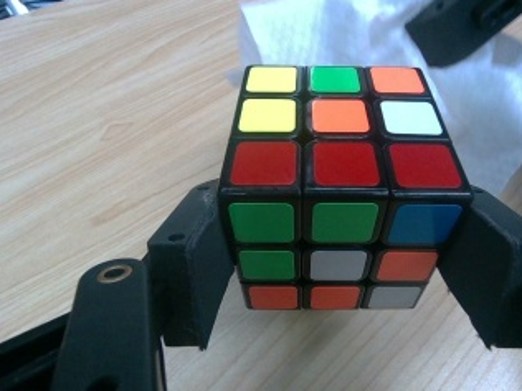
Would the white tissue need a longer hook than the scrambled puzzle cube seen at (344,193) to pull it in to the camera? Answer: Yes.
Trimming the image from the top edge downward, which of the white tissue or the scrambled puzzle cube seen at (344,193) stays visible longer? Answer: The scrambled puzzle cube.
